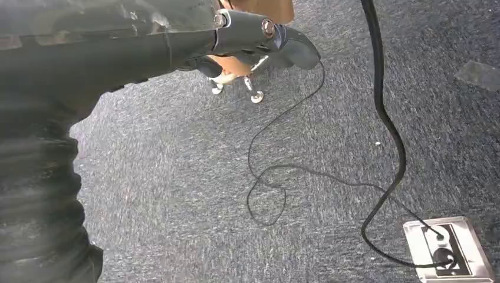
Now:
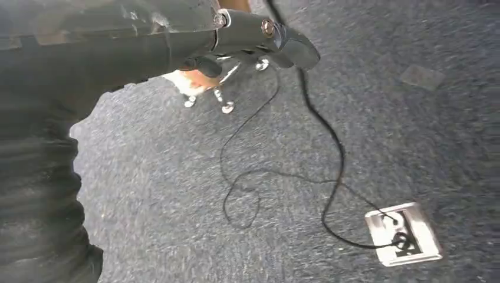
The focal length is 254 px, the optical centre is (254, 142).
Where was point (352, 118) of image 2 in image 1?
[395, 117]
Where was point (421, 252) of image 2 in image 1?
[469, 273]
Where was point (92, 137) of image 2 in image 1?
[119, 119]
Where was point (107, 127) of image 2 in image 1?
[134, 110]
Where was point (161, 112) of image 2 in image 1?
[187, 98]
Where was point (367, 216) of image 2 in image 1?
[405, 225]
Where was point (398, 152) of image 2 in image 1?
[447, 159]
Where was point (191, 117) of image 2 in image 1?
[218, 104]
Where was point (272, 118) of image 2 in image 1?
[304, 111]
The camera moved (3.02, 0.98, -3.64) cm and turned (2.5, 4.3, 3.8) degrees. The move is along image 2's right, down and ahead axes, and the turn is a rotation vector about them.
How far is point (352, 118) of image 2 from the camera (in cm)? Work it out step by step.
Match in image 1: (395, 117)
Lens distortion: small
With the camera's turn undone = (395, 117) rotated by (-2.5, -4.3, -3.8) degrees = (369, 121)
Shift in x = 369 - 352 = 17 px
Pixels from centre = 369 - 254 = 115 px
Depth = (focal length · move right - pixels from centre · move ahead) / shift = (254 · 3.02 - 115 · (-3.64)) / 17 = (767.08 - (-418.6)) / 17 = 1185.68 / 17 = 69.7 cm
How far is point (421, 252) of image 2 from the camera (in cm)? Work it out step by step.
Match in image 1: (469, 273)
Lens distortion: small
With the camera's turn undone = (469, 273) rotated by (-2.5, -4.3, -3.8) degrees = (450, 265)
Shift in x = 450 - 421 = 29 px
Pixels from centre = 450 - 254 = 196 px
Depth = (focal length · move right - pixels from centre · move ahead) / shift = (254 · 3.02 - 196 · (-3.64)) / 29 = (767.08 - (-713.44)) / 29 = 1480.52 / 29 = 51.1 cm
